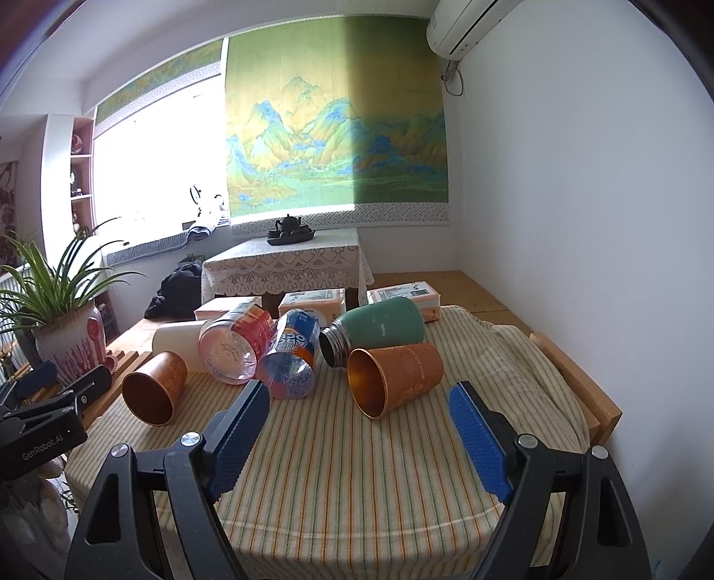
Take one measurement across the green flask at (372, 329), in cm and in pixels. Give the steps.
Real span: about 13.2 cm
Edges: (320, 346), (420, 315)
Apparent span = sqrt((420 - 320)^2 + (346 - 315)^2) = 105 px
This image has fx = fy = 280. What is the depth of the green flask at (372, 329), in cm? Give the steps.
Distance = focal length * real span / apparent span = 280 * 13.2 / 105 = 35.2 cm
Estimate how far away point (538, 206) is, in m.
0.885
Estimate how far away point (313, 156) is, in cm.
154.3
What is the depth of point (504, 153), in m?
1.033
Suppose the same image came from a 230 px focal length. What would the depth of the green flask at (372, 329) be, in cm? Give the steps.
Distance = focal length * real span / apparent span = 230 * 13.2 / 105 = 28.9 cm
